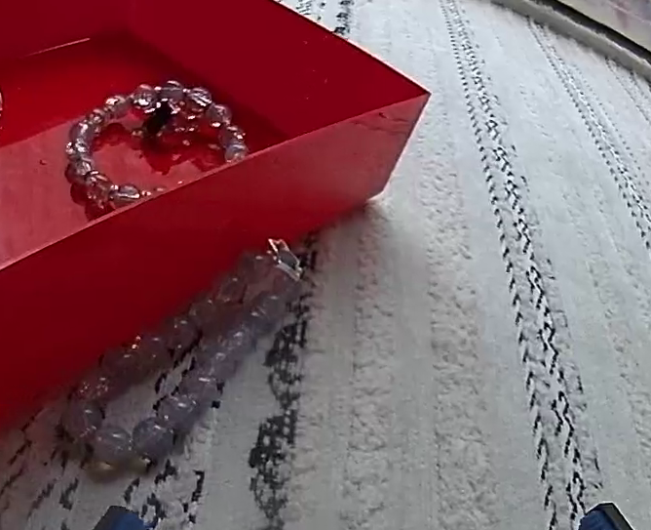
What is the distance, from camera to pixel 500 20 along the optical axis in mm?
551

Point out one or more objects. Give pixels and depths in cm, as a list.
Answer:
- striped rug (552, 337): 21.9 cm

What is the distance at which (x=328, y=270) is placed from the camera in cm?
20.6

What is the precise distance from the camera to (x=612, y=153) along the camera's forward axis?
391mm

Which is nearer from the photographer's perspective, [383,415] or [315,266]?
[383,415]

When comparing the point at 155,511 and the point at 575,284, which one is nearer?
the point at 155,511

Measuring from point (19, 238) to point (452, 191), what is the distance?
184 mm

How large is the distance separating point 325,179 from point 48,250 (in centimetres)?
10.0

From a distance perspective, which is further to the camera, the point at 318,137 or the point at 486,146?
the point at 486,146

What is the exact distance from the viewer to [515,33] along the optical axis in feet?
1.739

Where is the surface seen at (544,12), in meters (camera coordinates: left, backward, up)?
(-0.234, -0.591, 0.286)

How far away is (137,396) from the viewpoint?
0.493ft

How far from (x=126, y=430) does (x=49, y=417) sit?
2.1 centimetres

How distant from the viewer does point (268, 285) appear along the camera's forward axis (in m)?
0.186

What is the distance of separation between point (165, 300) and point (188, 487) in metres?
0.052

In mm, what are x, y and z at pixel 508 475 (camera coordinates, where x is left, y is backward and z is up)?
(-55, -166, -62)

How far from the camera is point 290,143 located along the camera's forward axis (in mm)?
157

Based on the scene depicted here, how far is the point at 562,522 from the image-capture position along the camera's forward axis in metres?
0.159
